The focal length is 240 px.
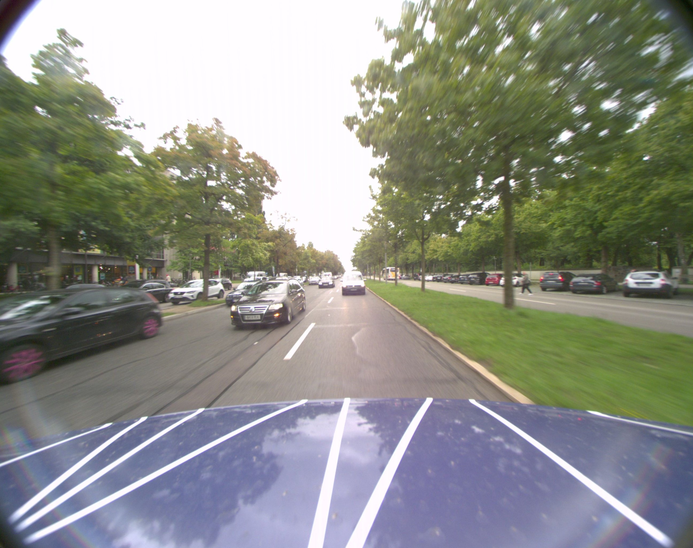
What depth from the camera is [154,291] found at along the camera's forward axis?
1586cm

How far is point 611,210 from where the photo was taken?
1695 centimetres

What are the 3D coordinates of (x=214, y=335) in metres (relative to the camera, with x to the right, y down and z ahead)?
(-3.95, 1.76, 7.23)

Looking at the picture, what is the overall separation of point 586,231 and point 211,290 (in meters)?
30.6

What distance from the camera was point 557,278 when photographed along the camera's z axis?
20249 millimetres

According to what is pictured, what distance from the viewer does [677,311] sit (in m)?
10.0

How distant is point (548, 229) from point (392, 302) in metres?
25.7

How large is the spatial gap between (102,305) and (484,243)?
3477 cm

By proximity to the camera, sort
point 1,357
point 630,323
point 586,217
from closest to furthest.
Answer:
point 1,357
point 630,323
point 586,217

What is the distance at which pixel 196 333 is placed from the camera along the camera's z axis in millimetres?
7746

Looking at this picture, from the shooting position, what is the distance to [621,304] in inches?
485

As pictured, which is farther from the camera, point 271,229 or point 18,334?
point 271,229

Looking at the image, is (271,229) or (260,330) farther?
(271,229)

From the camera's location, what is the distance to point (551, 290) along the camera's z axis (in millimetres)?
21778

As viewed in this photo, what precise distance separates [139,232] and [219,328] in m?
18.5

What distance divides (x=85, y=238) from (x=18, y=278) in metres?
13.1

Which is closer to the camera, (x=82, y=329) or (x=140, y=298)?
(x=82, y=329)

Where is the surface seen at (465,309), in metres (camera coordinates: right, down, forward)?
(4.37, 1.20, 9.03)

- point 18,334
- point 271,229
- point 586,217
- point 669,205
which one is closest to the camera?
point 18,334

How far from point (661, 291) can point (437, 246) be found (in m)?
41.2

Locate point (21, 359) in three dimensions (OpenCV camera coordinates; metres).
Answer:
(-5.31, 1.34, 3.96)

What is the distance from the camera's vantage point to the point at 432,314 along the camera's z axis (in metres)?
8.22

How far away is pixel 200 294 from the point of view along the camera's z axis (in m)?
15.6
